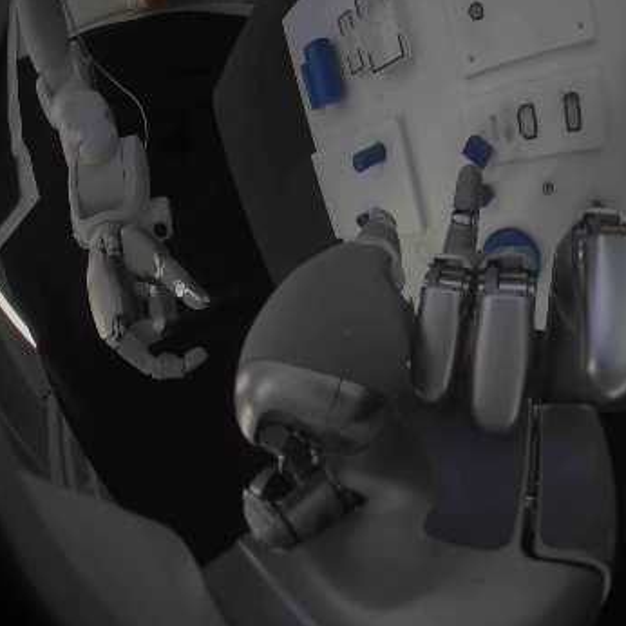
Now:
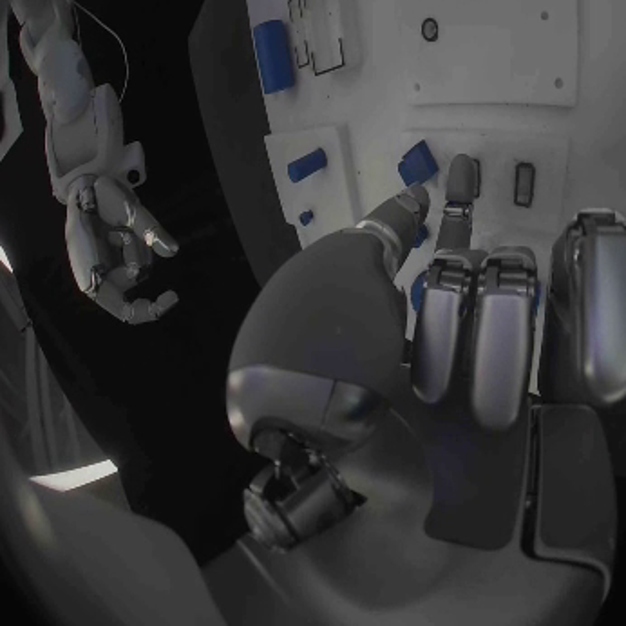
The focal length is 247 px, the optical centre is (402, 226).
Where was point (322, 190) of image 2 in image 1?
[382, 182]
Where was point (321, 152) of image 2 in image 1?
[379, 146]
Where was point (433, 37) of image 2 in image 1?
[479, 16]
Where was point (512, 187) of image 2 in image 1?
[563, 116]
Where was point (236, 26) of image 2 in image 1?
[272, 62]
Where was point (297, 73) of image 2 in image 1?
[348, 81]
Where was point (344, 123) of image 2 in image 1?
[401, 115]
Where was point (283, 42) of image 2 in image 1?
[331, 58]
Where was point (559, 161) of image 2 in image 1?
[595, 84]
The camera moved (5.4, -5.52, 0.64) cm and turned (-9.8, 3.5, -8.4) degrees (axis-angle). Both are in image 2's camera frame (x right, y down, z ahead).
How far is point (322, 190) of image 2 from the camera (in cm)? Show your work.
Match in image 1: (382, 182)
Lens distortion: too large to triangulate
Depth: about 25.4 cm
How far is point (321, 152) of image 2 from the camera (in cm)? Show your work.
Match in image 1: (379, 146)
Lens distortion: too large to triangulate
Depth: about 22.6 cm
